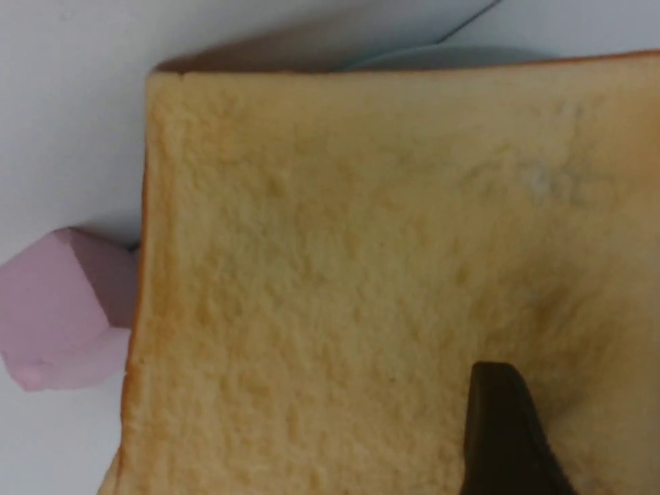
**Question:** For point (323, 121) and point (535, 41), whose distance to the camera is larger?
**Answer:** point (535, 41)

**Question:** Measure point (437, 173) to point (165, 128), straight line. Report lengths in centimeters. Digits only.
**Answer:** 6.5

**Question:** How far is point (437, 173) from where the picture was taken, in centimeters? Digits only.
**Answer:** 13.5

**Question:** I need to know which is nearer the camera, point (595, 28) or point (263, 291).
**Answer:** point (263, 291)

